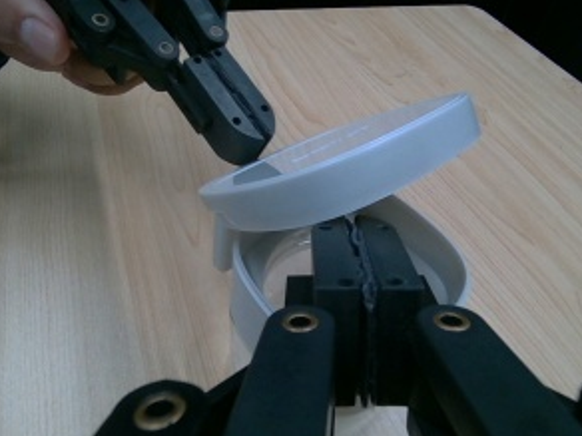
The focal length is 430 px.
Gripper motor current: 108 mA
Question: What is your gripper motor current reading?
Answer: My gripper motor current reads 108 mA.

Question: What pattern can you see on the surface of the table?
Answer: The table has a light wood-grain pattern with fine streaks.

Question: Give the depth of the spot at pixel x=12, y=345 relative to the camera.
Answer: around 0.222 m

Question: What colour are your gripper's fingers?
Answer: Black

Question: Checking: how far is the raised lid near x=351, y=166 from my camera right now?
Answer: around 0.090 m

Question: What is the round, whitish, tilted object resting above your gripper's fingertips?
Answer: A container lid

